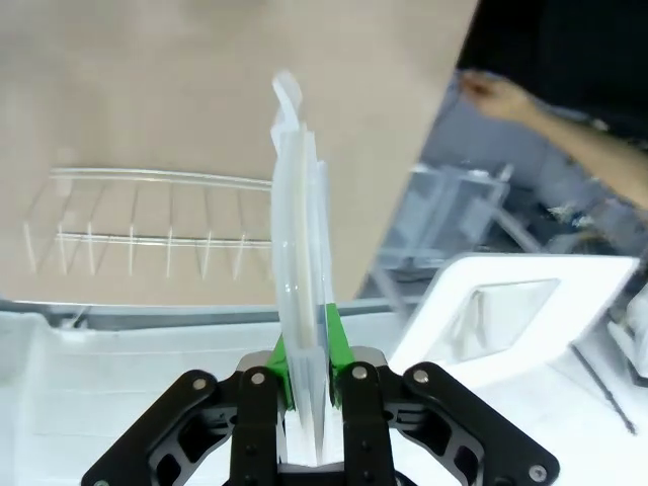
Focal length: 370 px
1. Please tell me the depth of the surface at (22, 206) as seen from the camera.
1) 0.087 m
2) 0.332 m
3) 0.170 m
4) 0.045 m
2) 0.332 m
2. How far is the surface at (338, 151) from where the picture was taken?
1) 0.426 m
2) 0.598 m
1) 0.426 m
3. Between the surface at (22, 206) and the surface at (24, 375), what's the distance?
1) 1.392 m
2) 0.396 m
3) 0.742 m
1) 1.392 m
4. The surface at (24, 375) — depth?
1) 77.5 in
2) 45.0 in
2) 45.0 in
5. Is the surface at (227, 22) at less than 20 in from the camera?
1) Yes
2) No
1) Yes
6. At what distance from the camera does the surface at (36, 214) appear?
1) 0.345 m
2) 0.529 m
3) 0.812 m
1) 0.345 m
